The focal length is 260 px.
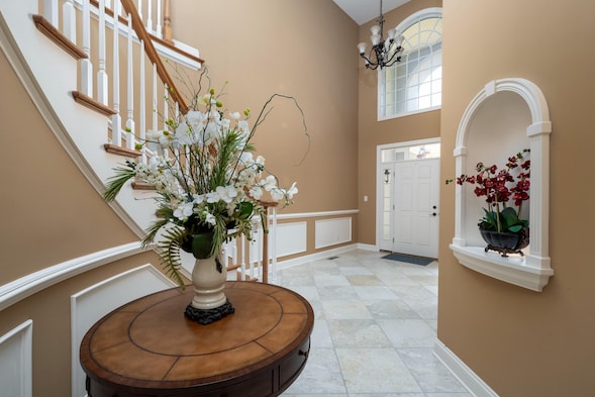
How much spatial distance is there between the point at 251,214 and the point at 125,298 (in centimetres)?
98

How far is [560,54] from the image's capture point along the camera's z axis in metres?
1.21

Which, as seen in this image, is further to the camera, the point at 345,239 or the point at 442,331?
the point at 345,239

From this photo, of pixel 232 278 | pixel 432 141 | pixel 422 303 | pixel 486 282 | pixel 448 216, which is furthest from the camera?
pixel 432 141

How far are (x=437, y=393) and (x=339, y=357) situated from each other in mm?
655

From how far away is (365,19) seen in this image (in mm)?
5637

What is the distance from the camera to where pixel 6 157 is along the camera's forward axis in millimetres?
825

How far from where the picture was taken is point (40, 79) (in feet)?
3.05

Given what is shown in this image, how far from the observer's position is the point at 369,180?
5639 millimetres

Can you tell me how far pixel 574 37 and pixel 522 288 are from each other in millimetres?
1153

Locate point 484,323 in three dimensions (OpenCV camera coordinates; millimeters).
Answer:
(1124, 758, 1592)

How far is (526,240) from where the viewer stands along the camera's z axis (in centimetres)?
145

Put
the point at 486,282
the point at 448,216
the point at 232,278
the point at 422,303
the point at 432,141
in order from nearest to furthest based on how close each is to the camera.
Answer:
the point at 486,282, the point at 448,216, the point at 232,278, the point at 422,303, the point at 432,141

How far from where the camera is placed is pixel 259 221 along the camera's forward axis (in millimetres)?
1065

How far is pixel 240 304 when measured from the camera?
1140mm

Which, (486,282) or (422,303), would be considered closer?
(486,282)

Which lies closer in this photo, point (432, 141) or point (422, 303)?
point (422, 303)

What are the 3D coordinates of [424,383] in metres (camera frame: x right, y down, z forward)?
(0.84, 1.22, 1.72)

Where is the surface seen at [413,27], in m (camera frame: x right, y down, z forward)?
(2.23, -3.28, 5.19)

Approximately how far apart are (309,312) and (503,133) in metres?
1.66

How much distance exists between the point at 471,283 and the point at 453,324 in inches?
14.8

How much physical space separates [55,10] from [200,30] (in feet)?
8.21

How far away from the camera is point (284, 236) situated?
4169 mm
